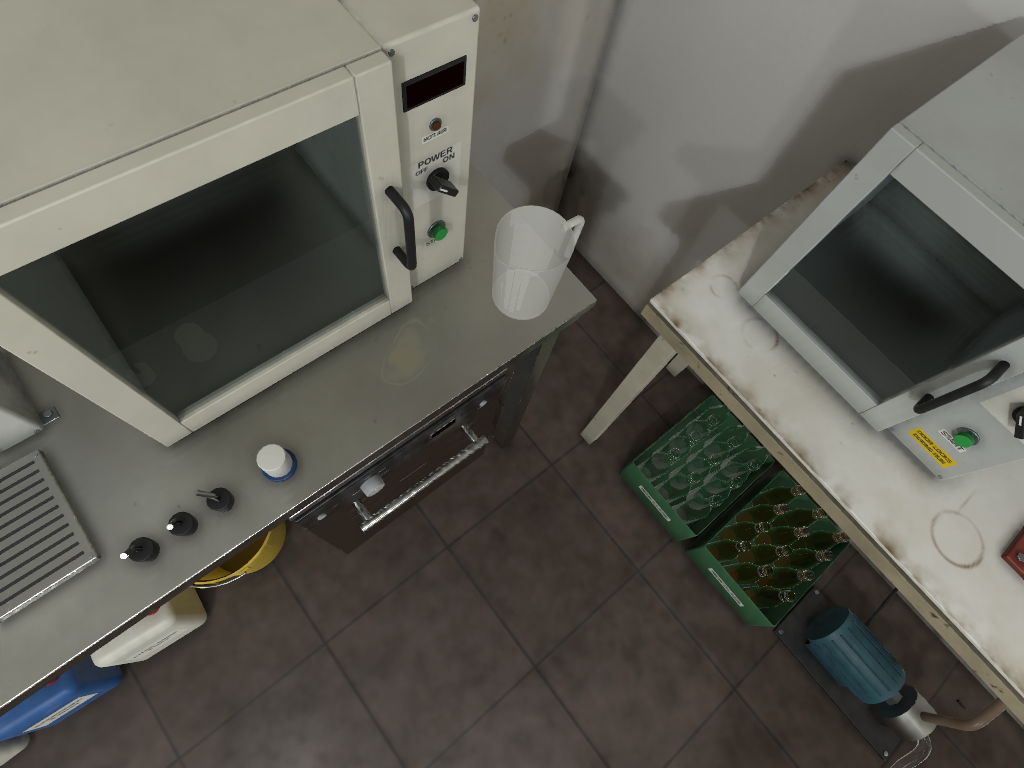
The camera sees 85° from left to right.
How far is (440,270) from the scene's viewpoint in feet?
2.871

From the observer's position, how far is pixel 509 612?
1.555m

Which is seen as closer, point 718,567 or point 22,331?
point 22,331

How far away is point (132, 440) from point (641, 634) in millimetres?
1365

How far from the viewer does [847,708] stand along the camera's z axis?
155.6 cm

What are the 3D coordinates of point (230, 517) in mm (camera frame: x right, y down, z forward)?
(-365, 173, 719)

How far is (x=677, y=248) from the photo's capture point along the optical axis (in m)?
1.630

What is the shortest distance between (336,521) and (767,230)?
0.988 meters

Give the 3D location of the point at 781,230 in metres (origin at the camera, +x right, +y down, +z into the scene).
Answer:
(0.494, -0.281, 1.017)

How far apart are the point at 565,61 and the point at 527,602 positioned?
1430 mm

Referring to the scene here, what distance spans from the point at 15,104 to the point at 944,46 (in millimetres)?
1214

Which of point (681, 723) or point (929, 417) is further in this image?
point (681, 723)

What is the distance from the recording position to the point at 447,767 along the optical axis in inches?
55.14

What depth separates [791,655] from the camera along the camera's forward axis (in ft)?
5.259

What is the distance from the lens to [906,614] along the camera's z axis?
5.539ft

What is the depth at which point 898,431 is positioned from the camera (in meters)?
0.858

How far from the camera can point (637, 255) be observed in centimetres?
179.3

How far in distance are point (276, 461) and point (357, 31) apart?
1.617 ft

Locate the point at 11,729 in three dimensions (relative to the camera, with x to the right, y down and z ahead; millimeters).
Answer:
(-1042, 719, 1155)

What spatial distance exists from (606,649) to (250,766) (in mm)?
942

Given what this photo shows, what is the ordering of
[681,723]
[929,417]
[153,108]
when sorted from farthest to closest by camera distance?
[681,723]
[929,417]
[153,108]

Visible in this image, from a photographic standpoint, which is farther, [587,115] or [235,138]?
[587,115]

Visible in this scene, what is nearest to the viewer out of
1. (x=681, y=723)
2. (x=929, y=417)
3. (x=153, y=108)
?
(x=153, y=108)
